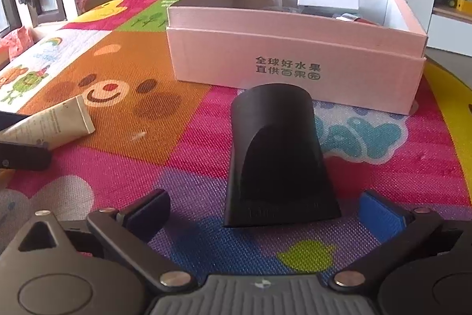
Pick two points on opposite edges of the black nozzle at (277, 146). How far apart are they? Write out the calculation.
Real size: about 7.2 cm
Edge pixels: (274, 83), (282, 225)
Size in pixels = sqrt((282 - 274)^2 + (225 - 83)^2) = 142 px
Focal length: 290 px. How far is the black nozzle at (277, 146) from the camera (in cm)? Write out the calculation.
Distance = focal length * real size / size in pixels = 290 * 7.2 / 142 = 14.7 cm
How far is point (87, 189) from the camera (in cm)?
15.8
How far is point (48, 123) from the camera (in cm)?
18.3
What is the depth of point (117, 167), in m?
0.174
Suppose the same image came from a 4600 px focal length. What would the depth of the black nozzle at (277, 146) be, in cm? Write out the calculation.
Distance = focal length * real size / size in pixels = 4600 * 7.2 / 142 = 233.2 cm
